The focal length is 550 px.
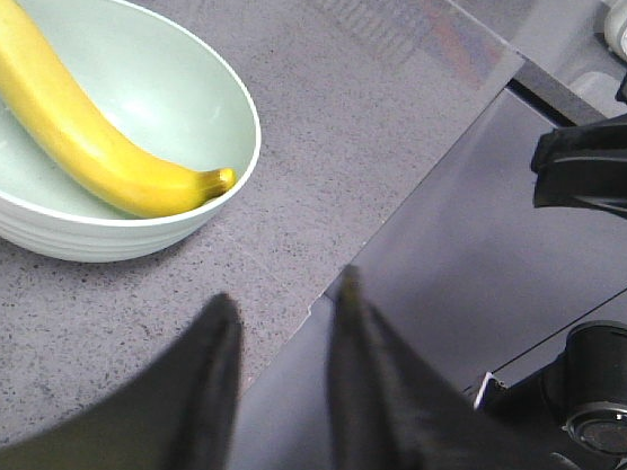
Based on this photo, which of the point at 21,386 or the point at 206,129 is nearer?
the point at 21,386

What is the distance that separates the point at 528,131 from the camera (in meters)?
0.85

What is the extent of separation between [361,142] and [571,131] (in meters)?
0.31

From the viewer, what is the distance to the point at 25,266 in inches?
13.34

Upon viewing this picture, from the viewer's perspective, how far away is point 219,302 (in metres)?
0.12

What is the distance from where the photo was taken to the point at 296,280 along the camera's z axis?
0.42m

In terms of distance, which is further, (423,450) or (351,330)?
(351,330)

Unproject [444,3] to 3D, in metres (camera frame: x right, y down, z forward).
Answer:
(0.211, -0.371, 0.883)

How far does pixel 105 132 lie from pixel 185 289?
116 mm

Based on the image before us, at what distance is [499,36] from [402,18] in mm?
199

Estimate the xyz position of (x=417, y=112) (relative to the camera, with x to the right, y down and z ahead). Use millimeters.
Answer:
(122, -144, 648)

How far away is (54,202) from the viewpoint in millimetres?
365

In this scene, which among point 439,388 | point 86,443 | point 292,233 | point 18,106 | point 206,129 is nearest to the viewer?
point 86,443

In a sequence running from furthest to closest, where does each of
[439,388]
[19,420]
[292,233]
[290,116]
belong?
1. [290,116]
2. [292,233]
3. [19,420]
4. [439,388]

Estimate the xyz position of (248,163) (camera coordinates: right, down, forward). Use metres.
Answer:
(-0.040, -0.044, 0.336)

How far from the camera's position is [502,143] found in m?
0.87

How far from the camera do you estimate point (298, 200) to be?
47.7 centimetres

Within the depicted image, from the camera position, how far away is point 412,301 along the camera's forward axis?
1.13 meters

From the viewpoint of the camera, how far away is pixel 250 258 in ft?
1.37

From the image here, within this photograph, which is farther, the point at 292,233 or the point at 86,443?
the point at 292,233

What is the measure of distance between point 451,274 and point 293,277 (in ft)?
2.25

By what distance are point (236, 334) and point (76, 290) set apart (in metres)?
0.26

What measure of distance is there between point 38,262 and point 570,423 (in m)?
0.39
